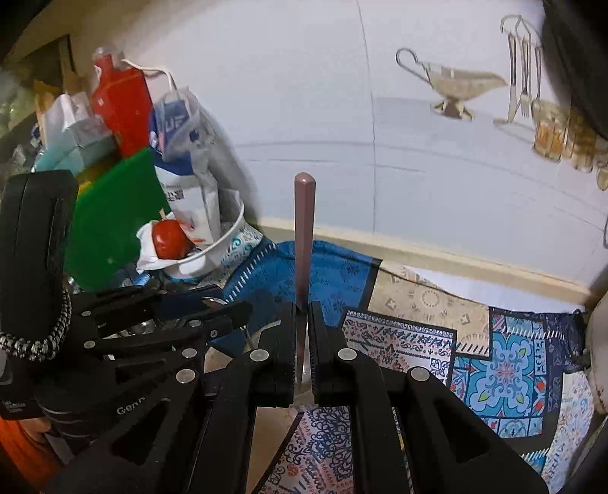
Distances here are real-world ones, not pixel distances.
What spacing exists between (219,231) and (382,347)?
11.52 inches

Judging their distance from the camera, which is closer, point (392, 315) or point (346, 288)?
point (392, 315)

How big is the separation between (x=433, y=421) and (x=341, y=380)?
0.115ft

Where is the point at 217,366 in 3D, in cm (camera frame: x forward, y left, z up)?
(29.8, 11.5, -16.8)

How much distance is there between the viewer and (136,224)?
0.385 metres

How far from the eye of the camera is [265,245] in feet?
1.294

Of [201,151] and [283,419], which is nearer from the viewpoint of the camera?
[283,419]

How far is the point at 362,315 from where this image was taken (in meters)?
0.324

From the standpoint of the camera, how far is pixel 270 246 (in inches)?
15.74

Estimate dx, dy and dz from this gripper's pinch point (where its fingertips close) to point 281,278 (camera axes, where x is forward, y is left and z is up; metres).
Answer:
(0.272, 0.029, -0.010)

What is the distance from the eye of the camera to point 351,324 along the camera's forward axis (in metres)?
0.318

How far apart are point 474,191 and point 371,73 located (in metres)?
0.198

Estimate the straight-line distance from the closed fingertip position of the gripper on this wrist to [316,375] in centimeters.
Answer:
5.8

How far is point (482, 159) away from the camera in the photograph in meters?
0.205

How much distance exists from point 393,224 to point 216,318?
0.299 metres

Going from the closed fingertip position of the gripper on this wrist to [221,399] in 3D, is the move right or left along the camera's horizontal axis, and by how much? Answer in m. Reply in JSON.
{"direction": "left", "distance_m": 0.023}

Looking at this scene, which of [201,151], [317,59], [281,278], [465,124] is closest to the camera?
[465,124]

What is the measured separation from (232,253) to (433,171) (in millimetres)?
320

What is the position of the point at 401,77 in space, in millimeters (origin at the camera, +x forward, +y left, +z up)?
(191, -118, 195)

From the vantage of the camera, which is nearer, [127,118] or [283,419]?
[283,419]

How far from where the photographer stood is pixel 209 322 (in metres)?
0.124

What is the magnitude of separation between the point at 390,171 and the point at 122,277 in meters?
0.501

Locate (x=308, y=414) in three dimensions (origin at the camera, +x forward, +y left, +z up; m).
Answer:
(0.236, -0.014, -0.199)

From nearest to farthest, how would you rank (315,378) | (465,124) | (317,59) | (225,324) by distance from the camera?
(315,378)
(225,324)
(465,124)
(317,59)

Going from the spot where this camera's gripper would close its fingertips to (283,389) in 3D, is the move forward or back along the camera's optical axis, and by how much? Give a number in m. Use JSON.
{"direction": "back", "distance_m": 0.063}

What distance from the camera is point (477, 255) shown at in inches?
11.61

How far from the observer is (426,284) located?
1.050ft
